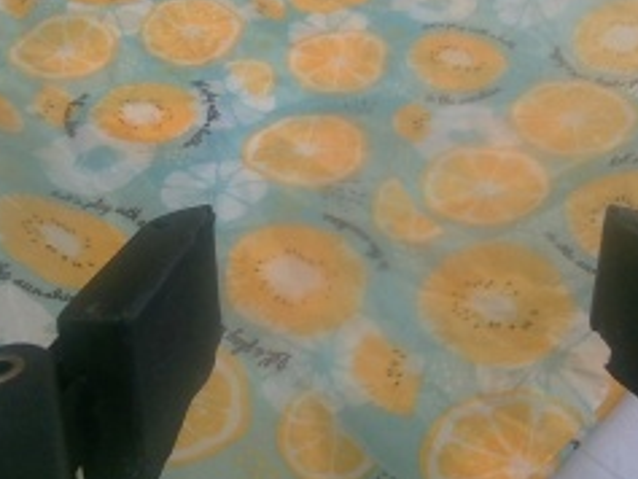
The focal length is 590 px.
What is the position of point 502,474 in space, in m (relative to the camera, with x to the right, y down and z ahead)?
(0.048, 0.061, 0.152)

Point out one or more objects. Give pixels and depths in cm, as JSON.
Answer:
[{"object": "bag", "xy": [378, 143], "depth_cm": 24.5}]

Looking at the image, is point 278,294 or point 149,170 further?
point 149,170

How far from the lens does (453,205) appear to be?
0.220 m

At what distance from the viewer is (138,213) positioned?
220 millimetres

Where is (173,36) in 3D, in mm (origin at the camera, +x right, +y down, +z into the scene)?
(-74, -104, 298)

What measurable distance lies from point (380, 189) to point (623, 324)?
14.3 centimetres

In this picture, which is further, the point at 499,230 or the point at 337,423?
the point at 499,230

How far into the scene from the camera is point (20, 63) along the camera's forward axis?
0.281 metres

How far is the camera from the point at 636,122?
9.25 inches

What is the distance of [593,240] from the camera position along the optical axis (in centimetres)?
20.0

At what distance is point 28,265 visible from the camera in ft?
0.576

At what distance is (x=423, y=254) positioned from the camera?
20.6 centimetres

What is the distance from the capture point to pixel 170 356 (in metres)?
0.082

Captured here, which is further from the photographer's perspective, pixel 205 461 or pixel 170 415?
pixel 205 461

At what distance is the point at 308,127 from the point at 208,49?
0.260 feet

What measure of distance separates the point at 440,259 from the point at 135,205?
11.4 centimetres

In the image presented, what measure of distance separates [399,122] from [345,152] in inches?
1.18
